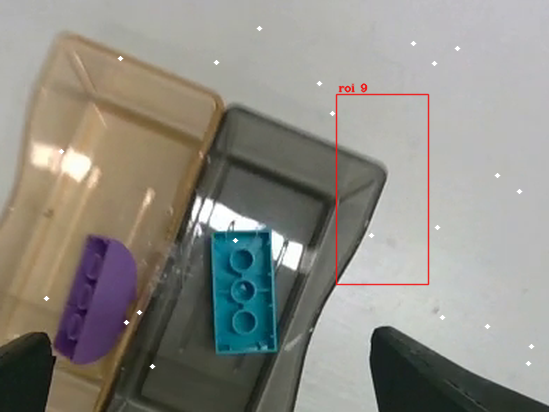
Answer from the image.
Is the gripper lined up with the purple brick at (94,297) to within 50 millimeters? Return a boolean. false
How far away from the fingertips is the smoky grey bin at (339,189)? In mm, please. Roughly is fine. 177 millimeters away.
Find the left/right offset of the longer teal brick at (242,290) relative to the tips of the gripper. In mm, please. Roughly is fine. Something like 13 millimeters to the right.
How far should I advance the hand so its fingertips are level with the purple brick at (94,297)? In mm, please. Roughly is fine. Looks like 80 millimeters.
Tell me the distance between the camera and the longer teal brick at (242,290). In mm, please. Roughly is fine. Roughly 288 millimeters from the viewpoint.
